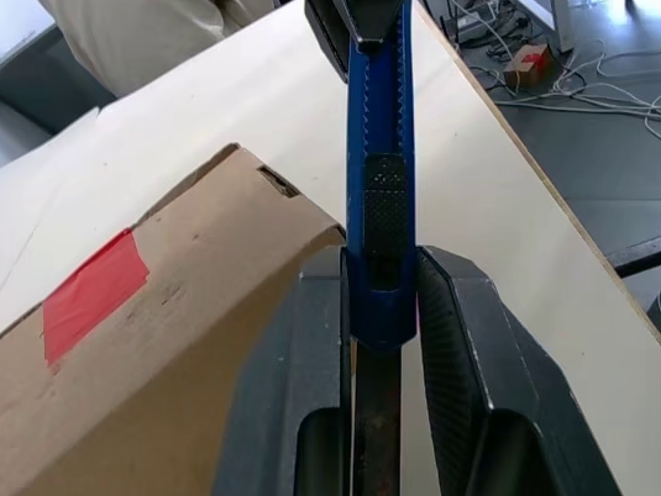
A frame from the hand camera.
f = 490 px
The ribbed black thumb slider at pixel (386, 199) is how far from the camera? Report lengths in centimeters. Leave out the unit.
10.2
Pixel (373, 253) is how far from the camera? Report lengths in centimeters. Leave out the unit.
9.9
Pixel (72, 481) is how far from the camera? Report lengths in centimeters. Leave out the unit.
14.2
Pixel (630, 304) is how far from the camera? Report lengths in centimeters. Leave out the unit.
16.0
